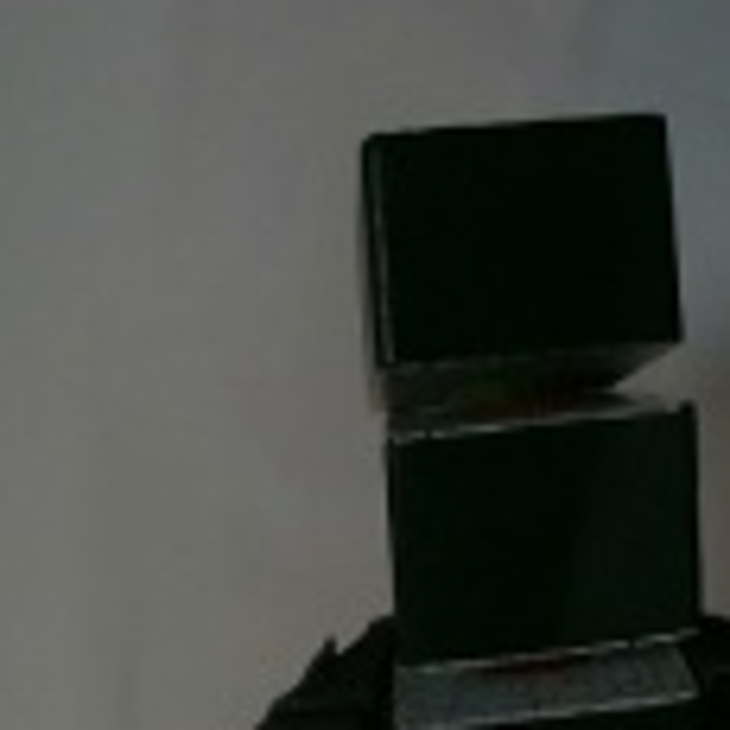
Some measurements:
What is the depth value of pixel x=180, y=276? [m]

It's 0.264 m away.

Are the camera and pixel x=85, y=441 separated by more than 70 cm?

no

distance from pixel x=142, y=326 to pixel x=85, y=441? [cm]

Around 3.4 cm, point to point.

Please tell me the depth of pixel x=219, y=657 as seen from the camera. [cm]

About 27.9 cm.

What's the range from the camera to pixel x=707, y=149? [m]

It's roughly 0.207 m from the lens.

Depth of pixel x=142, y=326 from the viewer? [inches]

Somewhere near 10.7 in.

